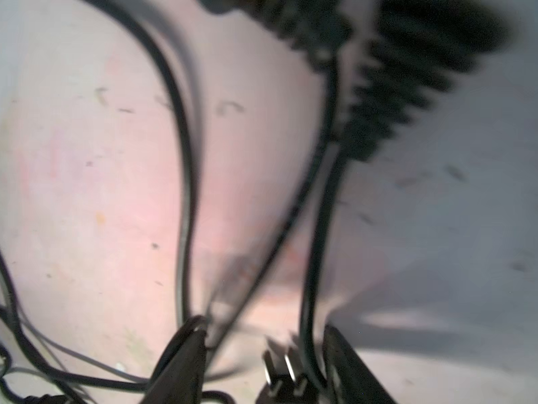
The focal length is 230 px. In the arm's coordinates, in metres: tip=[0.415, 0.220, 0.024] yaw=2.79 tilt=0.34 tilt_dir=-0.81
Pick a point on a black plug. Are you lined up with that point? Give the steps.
Black plug: at (284, 375)
Where the gripper would land: (263, 321)
Error right in the picture ~ 0.011 m
Error up in the picture ~ -0.026 m
Picture right, in the arm's axes = (cos(yaw), sin(yaw)) = (cos(2.79), sin(2.79)) = (-0.939, 0.344)
Picture up, in the arm's axes = (-sin(yaw), cos(yaw)) = (-0.344, -0.939)
Move = error right * picture right + error up * picture up = 0.011 * (-0.939, 0.344) + (-0.026) * (-0.344, -0.939) = (-0.001, 0.028) m
Target = tip + move = (0.415, 0.220) + (-0.001, 0.028) = (0.414, 0.248) m
Length of the move = sqrt((-0.001)**2 + 0.028**2) = 0.028 m
Lined up (within 0.02 m)? 0.028 >= 0.02, so no
